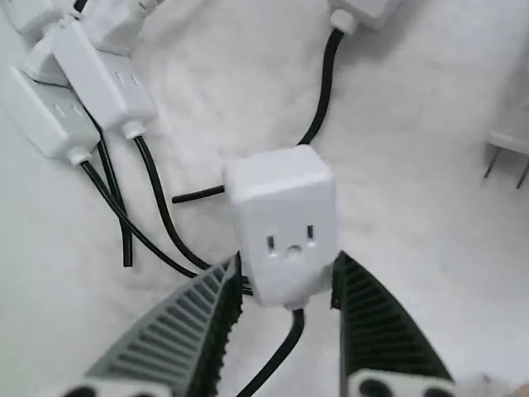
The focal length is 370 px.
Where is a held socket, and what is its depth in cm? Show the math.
Position in the image: (285, 236)
Edges: (273, 151), (306, 302)
Size in the image = sqrt((306 - 273)**2 + (302 - 151)**2) = 155 px
Physical size ~ 5.3 cm
Distance from the camera = focal length * physical size / size in the image = 370 * 5.3 / 155 = 12.7 cm
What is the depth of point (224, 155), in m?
0.194
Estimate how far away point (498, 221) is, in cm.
16.5
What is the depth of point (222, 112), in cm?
19.0
